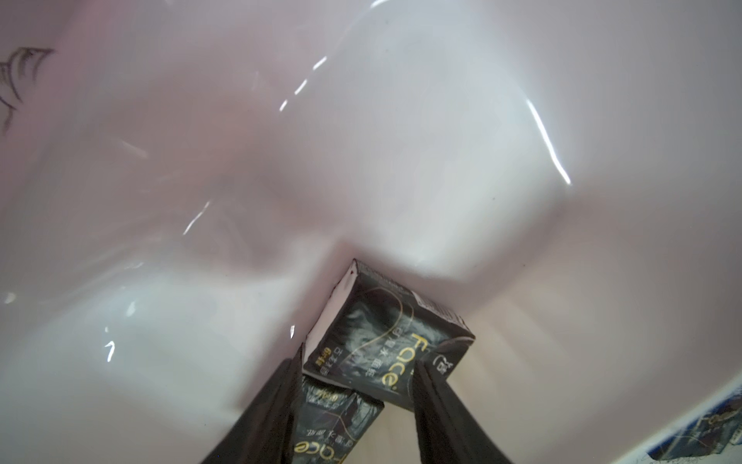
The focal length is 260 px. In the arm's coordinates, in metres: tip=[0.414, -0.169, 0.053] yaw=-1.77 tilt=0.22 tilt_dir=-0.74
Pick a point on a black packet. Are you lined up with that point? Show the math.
Black packet: at (377, 326)
Spot straight below the gripper: (356, 351)
Gap right in the picture ≈ 0.009 m
Gap up in the picture ≈ 0.010 m
Picture right, in the arm's axes = (cos(yaw), sin(yaw)) = (cos(-1.77), sin(-1.77)) = (-0.198, -0.980)
Picture up, in the arm's axes = (-sin(yaw), cos(yaw)) = (0.980, -0.198)
Move = gap right · picture right + gap up · picture up = 0.009 · (-0.198, -0.980) + 0.010 · (0.980, -0.198) = (0.008, -0.011) m
New position = tip + move = (0.414, -0.169) + (0.008, -0.011) = (0.422, -0.180) m
Length of the move = √(0.008² + (-0.011)²) = 0.014 m
Lined up (within 0.02 m)? 0.014 < 0.02, so yes
